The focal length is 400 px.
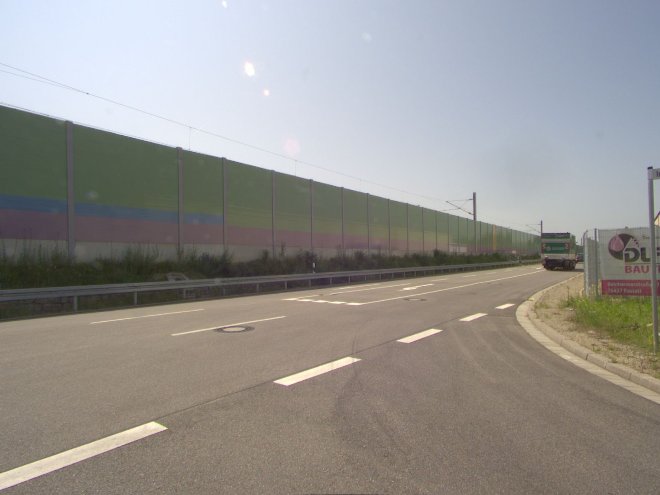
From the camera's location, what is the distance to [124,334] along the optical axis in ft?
25.8

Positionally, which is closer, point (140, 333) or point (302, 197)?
point (140, 333)

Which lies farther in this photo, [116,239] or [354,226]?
[354,226]

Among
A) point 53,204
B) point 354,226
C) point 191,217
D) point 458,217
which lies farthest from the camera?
point 458,217

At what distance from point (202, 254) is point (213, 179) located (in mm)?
3926

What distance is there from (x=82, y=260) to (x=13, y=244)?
2268 mm

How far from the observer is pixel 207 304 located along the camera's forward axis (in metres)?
14.0

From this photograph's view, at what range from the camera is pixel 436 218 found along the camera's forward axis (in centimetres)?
4640

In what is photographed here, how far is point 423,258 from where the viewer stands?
39979mm

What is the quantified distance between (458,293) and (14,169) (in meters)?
17.5

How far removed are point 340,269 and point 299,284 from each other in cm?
612

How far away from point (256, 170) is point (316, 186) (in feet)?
18.5

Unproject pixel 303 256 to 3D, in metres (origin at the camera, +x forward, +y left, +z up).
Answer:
(27.05, 1.76, -0.59)

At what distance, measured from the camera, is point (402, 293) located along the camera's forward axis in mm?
17031

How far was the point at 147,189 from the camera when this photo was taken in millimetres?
18921

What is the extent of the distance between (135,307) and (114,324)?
5193 millimetres

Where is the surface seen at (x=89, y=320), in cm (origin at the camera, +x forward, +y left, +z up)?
(1002, 584, -172)

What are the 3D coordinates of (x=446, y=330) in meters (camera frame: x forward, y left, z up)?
(8.45, -2.48, -1.68)

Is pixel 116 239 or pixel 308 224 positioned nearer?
pixel 116 239

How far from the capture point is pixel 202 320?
9.58m

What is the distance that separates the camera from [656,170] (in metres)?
5.71

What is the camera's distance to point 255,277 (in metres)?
19.6

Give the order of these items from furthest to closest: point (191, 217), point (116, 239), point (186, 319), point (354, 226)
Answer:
1. point (354, 226)
2. point (191, 217)
3. point (116, 239)
4. point (186, 319)
